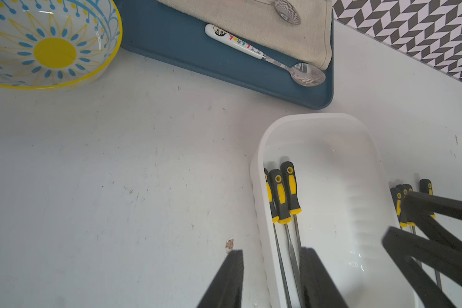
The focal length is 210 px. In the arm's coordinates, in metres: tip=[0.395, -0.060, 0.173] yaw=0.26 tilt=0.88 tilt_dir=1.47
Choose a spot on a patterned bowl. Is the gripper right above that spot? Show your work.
Patterned bowl: pixel (29, 20)
Going straight down, the gripper lands at: (201, 227)
Offset right in the image ≈ -0.195 m
Offset up in the image ≈ 0.195 m
Image right, in the arm's axes = (cos(yaw), sin(yaw)) = (cos(0.26), sin(0.26)) = (0.966, 0.257)
Image up, in the arm's axes = (-sin(yaw), cos(yaw)) = (-0.257, 0.966)
Move = offset right × image right + offset up × image up = -0.195 × (0.966, 0.257) + 0.195 × (-0.257, 0.966) = (-0.238, 0.138) m
New position = tip + move = (0.395, -0.060) + (-0.238, 0.138) = (0.157, 0.078) m
Length of the move = √((-0.238)² + 0.138²) = 0.275 m
Lined up (within 0.02 m)? 0.275 ≥ 0.02, so no
